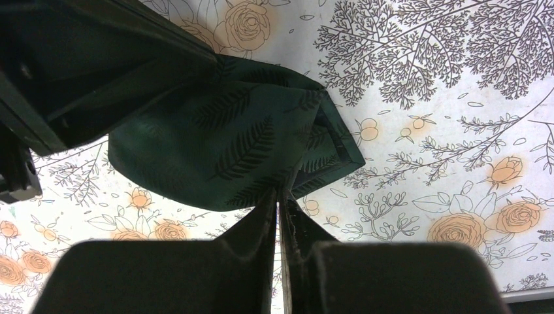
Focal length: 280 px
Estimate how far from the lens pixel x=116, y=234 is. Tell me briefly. The range from the camera to pixel x=116, y=234 is 24.1 cm.
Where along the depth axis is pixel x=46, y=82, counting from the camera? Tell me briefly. Relative to the camera, pixel x=46, y=82 sits at a depth of 10.0 cm.
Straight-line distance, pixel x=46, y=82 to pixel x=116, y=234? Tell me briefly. The straight-line distance between pixel x=46, y=82 and pixel x=116, y=234 is 17.7 cm.
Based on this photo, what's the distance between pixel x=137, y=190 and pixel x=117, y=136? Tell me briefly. Taking depth into account, pixel x=137, y=190 and pixel x=117, y=136 are 8.5 cm apart.
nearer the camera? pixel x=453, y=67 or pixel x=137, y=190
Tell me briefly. Pixel x=453, y=67 and pixel x=137, y=190 differ in depth, and the closer of them is pixel x=453, y=67.
